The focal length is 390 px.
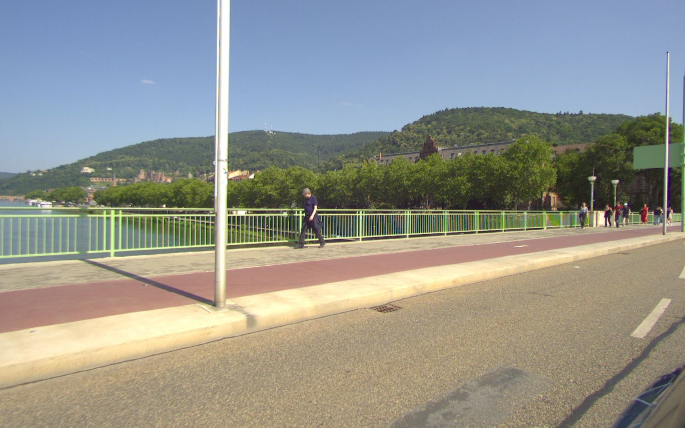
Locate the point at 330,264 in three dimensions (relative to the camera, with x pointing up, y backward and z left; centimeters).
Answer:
(-102, -820, 25)

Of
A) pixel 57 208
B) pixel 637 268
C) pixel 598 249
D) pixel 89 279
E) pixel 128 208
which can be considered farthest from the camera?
pixel 598 249

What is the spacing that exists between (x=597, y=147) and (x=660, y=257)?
259 ft

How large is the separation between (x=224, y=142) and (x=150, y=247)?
5104mm

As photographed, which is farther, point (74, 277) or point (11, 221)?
point (11, 221)

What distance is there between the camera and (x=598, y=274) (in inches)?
356

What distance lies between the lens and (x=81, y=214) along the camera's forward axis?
26.2 ft

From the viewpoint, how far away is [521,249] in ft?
40.0

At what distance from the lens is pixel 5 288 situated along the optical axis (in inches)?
212

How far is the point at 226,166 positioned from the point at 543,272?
25.3 feet

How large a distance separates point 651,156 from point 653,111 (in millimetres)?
63405

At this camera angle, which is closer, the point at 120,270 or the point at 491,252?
the point at 120,270

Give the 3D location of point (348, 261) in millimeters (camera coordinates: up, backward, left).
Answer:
(-1017, -8773, -119)

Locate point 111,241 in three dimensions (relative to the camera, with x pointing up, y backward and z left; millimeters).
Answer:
(-562, -8182, 4916)

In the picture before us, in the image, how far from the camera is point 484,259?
31.7ft

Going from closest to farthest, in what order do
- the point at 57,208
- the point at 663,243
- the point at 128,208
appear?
1. the point at 57,208
2. the point at 128,208
3. the point at 663,243

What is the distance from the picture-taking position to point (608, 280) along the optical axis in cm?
839

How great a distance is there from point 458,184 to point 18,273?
77446mm

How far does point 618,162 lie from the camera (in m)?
75.6

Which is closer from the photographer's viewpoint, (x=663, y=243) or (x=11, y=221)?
(x=11, y=221)

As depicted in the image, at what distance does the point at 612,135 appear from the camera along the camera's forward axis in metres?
77.9

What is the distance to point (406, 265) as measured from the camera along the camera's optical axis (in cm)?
846

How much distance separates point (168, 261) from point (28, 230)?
258cm
